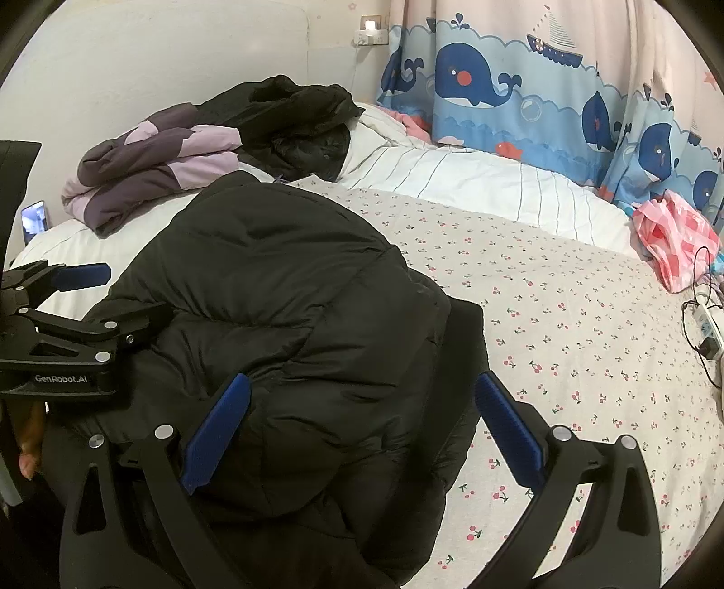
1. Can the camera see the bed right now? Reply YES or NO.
YES
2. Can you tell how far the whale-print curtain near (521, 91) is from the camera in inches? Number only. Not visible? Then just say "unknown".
22.9
